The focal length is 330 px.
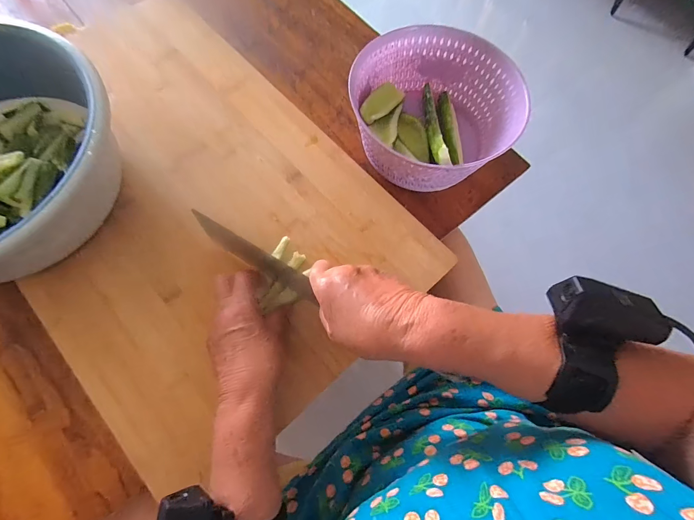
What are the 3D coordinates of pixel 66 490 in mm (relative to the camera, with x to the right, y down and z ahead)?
(-276, 227, 329)

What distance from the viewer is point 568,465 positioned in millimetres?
214

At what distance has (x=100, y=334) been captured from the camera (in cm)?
35.8

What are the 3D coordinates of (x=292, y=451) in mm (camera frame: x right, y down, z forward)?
(-148, 524, 915)

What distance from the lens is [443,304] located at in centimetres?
25.7

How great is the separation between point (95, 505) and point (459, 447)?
13.98 inches

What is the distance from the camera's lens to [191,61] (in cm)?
49.0

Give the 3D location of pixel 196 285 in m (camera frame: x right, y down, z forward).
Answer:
(-0.173, 0.029, 0.385)

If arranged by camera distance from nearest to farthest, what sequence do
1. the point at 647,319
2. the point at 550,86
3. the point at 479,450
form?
the point at 647,319 → the point at 479,450 → the point at 550,86

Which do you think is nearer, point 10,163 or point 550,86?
point 10,163

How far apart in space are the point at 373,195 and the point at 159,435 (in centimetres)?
34.8

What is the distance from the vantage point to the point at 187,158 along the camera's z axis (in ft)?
1.443

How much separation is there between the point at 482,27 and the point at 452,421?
1.973m

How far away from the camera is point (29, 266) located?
0.371 meters

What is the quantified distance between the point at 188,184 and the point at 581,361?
1.463 feet

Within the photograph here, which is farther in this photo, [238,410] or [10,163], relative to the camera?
[10,163]

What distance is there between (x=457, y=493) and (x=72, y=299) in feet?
1.370

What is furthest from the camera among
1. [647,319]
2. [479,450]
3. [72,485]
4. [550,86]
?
[550,86]

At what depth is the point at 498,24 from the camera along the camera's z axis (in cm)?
162.7

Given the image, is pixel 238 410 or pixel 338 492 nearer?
pixel 238 410

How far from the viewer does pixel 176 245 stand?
1.307 feet

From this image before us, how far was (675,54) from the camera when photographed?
1.235 metres

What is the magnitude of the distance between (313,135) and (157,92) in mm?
229
